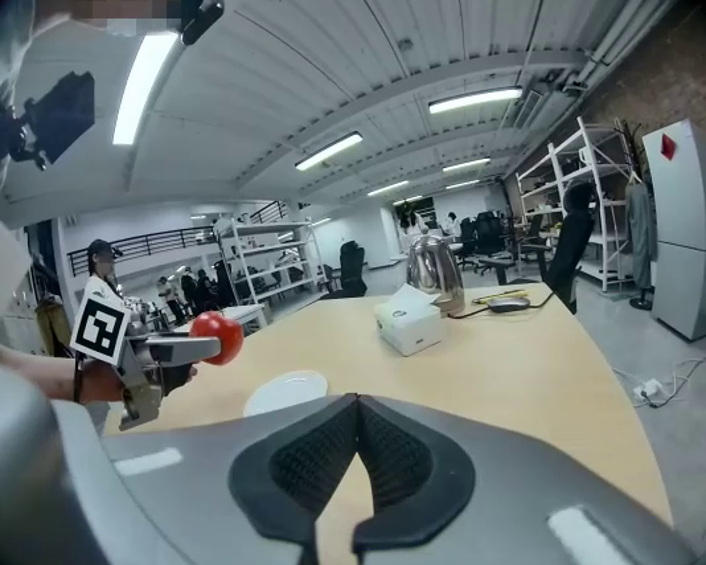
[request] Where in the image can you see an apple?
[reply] x=230, y=340
